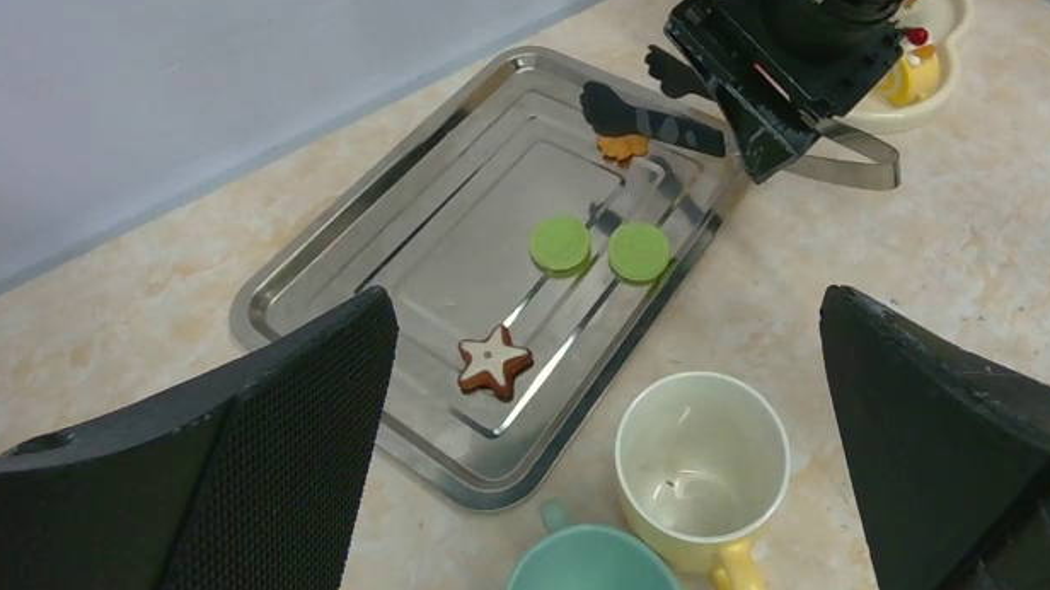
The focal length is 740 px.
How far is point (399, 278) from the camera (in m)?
0.528
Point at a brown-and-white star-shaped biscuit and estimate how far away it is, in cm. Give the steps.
Position in the image: (495, 358)
Edges: (465, 361), (533, 364)
Span in pixels = sqrt((533 - 465)**2 + (364 - 361)**2) = 68 px
True span ~ 4.4 cm
Depth = focal length * true span / span in pixels = 740 * 4.4 / 68 = 47.9 cm
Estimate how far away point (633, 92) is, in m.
0.633
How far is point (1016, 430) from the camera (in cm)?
7.9
